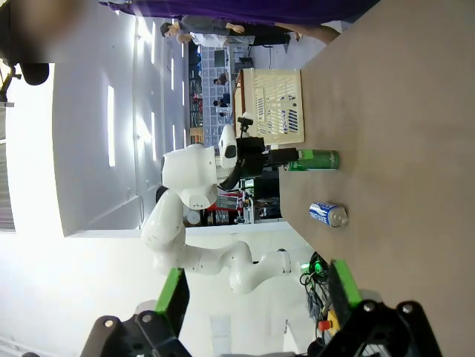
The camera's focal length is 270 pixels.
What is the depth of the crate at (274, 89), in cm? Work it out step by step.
Physical span ≈ 17.6 cm
Opposite edges: (245, 107), (301, 104)
Span in the image = √((301 - 245)² + (107 - 104)²) = 56 px
Distance from the camera = focal length · physical span / span in the image = 270 · 17.6 / 56 = 84.9 cm
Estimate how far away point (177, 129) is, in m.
5.547
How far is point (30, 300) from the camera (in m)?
1.559
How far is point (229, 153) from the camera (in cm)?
54.3
